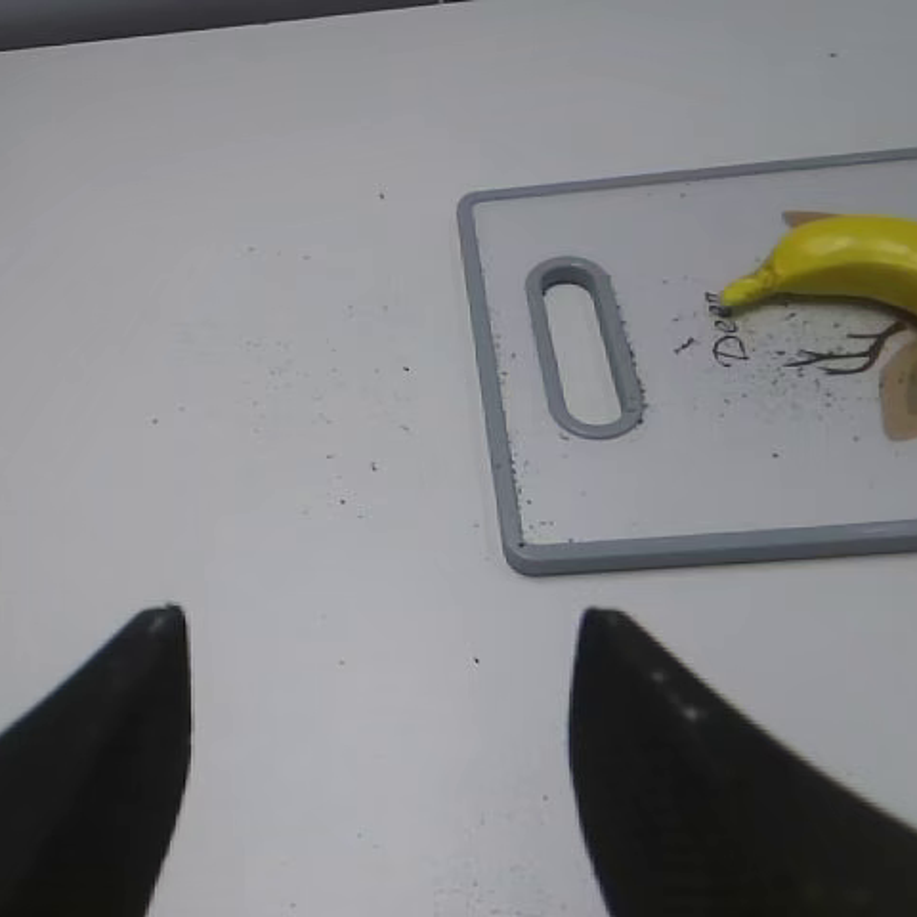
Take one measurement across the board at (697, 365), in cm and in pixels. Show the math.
Real size ≈ 17.8 cm
Edges: (481, 382), (894, 350)
Size in the image = √((894 - 481)² + (382 - 350)²) = 414 px
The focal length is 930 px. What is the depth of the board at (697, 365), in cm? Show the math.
Distance = focal length × real size / size in the image = 930 × 17.8 / 414 = 40.0 cm
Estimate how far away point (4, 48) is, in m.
0.675
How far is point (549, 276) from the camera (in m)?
0.459
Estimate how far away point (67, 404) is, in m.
0.440
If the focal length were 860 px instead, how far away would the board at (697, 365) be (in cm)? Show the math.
Distance = focal length × real size / size in the image = 860 × 17.8 / 414 = 37.0 cm
